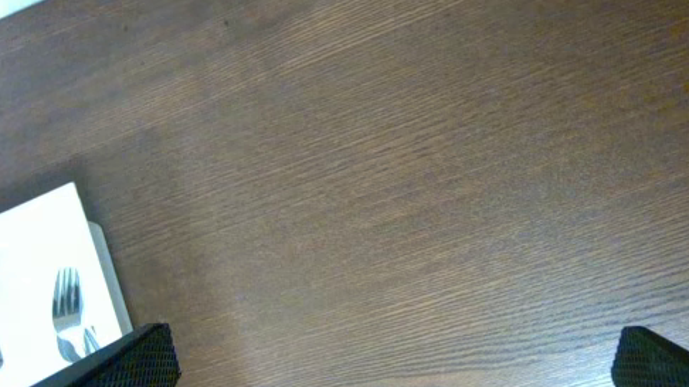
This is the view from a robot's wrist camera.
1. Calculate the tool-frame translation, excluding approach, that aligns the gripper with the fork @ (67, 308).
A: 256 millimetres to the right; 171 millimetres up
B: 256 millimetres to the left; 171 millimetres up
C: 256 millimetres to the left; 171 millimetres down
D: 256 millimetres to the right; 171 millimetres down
C
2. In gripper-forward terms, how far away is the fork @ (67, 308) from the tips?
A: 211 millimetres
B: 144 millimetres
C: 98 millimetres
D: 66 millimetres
A
